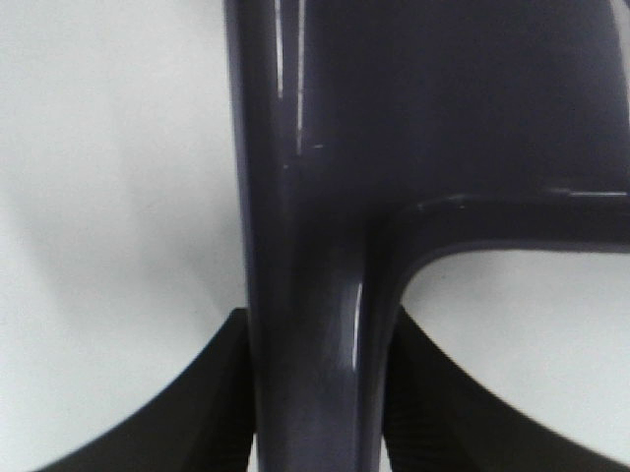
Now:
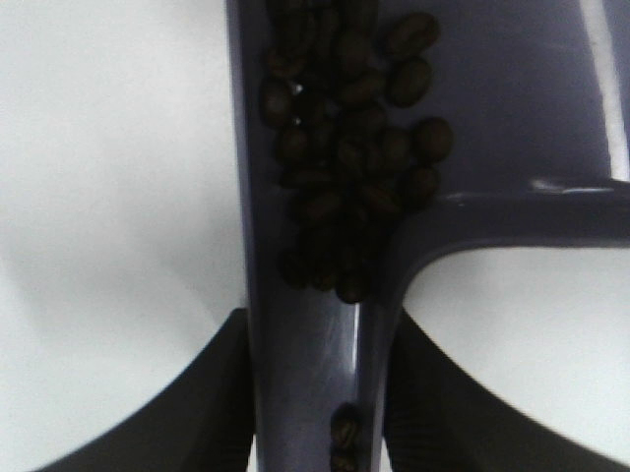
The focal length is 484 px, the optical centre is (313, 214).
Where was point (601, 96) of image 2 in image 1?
out of view
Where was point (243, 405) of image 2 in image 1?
on the gripper
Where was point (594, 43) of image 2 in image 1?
out of view
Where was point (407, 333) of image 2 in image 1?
on the gripper
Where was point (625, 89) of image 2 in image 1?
out of view
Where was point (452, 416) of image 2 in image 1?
on the gripper
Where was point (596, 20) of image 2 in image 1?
out of view
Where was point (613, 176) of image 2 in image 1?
out of view
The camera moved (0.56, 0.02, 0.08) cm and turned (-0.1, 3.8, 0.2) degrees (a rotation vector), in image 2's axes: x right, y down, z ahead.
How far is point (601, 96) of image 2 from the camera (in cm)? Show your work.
In image 1: out of view, so can't triangulate
Depth ≈ 11.1 cm
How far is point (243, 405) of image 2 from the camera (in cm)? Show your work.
In image 1: it moves with the camera, so can't triangulate
Depth ≈ 10.0 cm
